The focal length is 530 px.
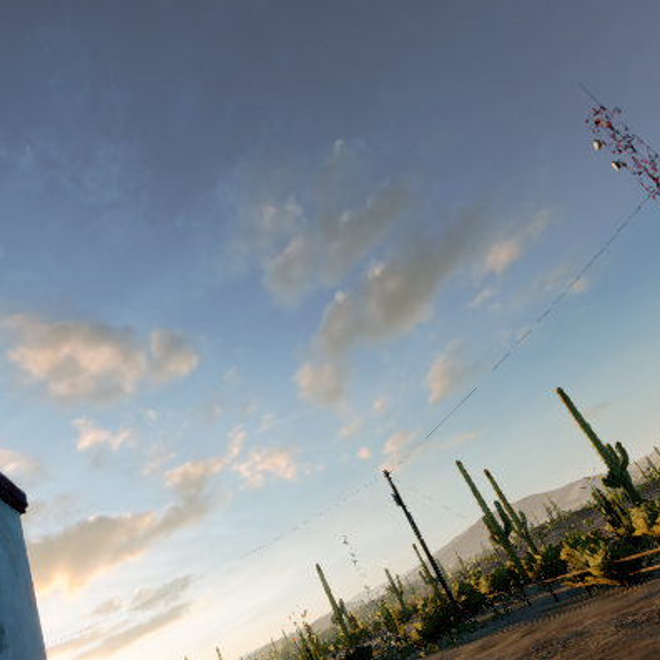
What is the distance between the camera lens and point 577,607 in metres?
16.9

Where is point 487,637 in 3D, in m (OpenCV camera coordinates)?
(5.95, 11.71, 19.01)

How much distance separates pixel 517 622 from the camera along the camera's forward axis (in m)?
19.3

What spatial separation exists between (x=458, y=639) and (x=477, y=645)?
16.7ft

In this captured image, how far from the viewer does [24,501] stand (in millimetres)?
6232

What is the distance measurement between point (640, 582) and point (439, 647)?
9.32 m

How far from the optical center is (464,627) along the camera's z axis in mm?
23361

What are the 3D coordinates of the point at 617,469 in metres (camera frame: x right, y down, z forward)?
(15.98, 8.00, 29.24)

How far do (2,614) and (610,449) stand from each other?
32714 mm

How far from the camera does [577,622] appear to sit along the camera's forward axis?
1375 centimetres

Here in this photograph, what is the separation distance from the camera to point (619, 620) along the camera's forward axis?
1136cm

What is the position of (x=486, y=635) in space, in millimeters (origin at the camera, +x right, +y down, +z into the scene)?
(6068, 12014, 19610)

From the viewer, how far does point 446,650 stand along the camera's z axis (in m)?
20.4

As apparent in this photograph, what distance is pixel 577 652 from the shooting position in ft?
32.2

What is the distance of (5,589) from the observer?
16.2 feet
